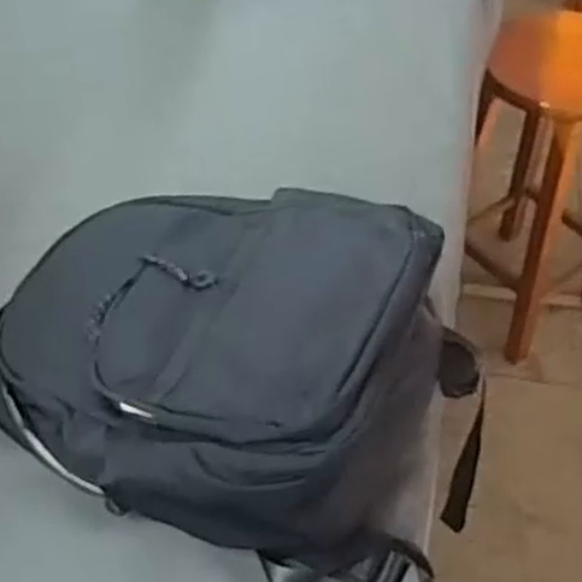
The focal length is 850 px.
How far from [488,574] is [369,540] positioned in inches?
36.82

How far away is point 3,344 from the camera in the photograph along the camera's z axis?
72.3 centimetres

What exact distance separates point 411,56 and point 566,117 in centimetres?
58.4

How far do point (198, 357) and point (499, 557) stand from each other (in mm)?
1015

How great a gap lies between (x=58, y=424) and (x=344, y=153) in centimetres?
42.1

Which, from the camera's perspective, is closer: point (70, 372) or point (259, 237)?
point (70, 372)

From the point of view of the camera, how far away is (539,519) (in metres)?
1.53

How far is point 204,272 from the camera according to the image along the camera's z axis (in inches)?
29.49

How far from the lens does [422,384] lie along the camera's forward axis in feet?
2.31

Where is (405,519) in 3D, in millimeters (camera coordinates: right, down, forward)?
(90, 181, 661)

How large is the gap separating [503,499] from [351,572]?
3.303 ft

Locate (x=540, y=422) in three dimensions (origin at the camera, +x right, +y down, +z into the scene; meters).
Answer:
(0.499, 0.263, 1.678)

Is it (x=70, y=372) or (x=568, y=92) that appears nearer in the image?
(x=70, y=372)

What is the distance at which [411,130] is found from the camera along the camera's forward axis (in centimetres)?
92.2

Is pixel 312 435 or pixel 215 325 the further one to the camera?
pixel 215 325

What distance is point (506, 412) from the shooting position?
1.70 meters

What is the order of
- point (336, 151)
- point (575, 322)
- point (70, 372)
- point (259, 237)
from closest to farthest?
point (70, 372), point (259, 237), point (336, 151), point (575, 322)

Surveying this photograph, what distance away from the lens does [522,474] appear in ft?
5.20

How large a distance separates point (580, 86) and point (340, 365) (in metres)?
1.05

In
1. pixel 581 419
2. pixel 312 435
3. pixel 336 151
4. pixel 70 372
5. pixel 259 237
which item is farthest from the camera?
pixel 581 419

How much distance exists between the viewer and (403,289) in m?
0.65

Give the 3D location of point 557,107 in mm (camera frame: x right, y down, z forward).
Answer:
(441, -303, 1406)

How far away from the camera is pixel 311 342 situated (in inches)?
25.35
